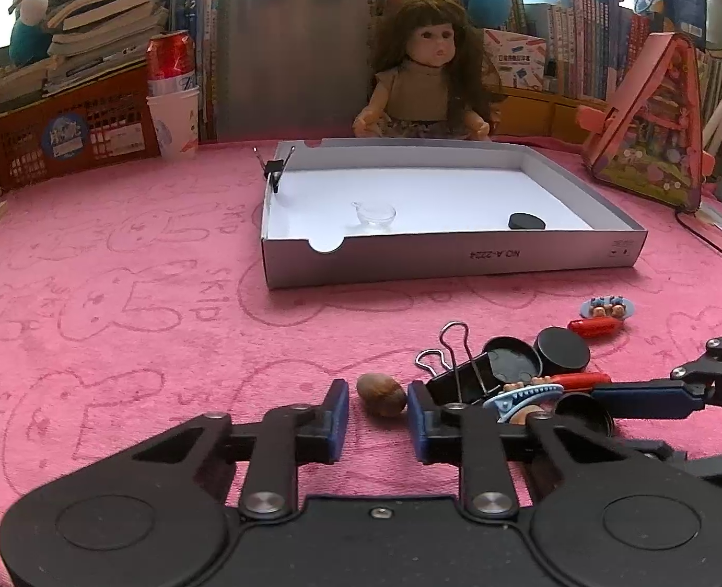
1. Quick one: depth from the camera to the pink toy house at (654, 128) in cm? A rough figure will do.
Roughly 38cm from the viewpoint.
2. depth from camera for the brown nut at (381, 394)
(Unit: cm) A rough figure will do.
Roughly 16cm from the viewpoint.
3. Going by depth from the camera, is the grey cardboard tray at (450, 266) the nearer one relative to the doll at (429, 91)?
yep
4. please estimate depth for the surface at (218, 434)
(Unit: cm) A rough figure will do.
Its depth is about 9cm.
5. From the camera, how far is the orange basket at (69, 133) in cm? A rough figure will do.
The orange basket at (69, 133) sits about 46cm away.
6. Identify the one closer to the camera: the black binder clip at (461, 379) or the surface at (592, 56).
The black binder clip at (461, 379), it seems.
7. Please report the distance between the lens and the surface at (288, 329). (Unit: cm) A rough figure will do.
About 21cm from the camera.
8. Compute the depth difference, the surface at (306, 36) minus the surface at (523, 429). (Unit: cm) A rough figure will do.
It's 38cm deeper.
